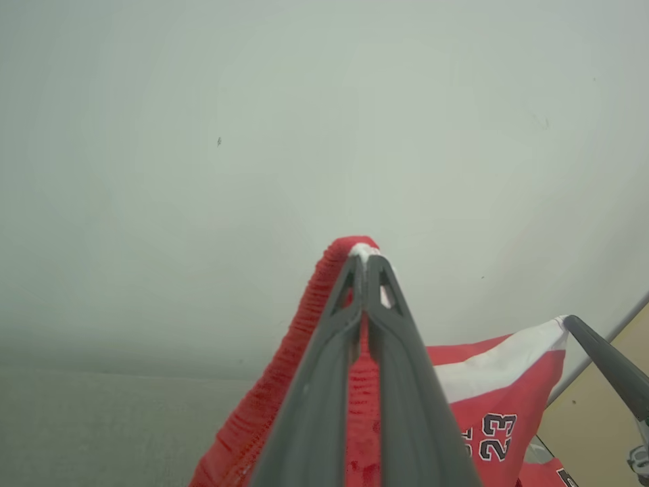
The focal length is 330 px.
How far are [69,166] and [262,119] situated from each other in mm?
207

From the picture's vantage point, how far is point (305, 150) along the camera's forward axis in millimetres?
440

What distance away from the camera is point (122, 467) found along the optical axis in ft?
0.938

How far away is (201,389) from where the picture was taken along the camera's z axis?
405 mm

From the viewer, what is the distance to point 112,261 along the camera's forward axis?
0.420m

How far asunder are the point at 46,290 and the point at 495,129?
2.131 ft

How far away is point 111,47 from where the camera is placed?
33.3 cm

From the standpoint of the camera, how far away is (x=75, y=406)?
1.058 ft

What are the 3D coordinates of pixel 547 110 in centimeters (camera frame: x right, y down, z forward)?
(36.2, -21.8, 50.0)

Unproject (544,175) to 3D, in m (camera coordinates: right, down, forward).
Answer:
(0.410, -0.128, 0.572)

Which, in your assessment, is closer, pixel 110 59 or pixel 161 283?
pixel 110 59

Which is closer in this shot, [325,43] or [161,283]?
[325,43]

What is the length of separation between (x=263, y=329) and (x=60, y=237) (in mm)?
288

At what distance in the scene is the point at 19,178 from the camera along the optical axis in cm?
35.4

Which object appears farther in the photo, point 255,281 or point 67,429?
point 255,281

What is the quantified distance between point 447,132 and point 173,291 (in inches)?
17.92

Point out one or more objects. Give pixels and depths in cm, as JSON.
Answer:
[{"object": "plain pale wall", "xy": [196, 135], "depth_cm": 39.1}]

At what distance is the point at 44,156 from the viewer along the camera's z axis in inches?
13.91
